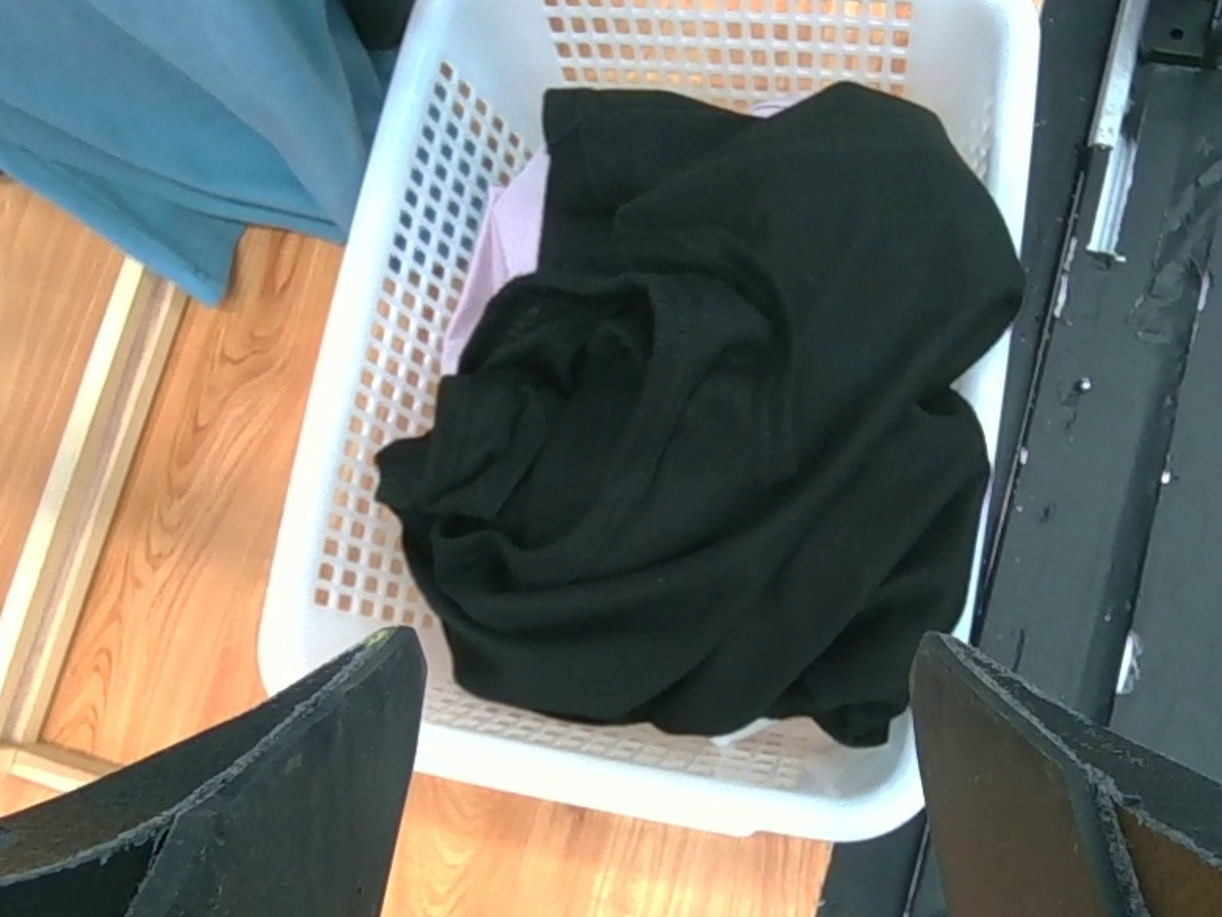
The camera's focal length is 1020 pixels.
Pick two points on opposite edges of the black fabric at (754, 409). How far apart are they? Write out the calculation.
Physical size ≈ 20.7 cm
Endpoints: (464, 357), (984, 451)
Size in the image = √((984 - 464)² + (451 - 357)²) = 528 px
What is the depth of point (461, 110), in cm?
46.9
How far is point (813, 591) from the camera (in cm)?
34.4
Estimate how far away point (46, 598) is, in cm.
51.7
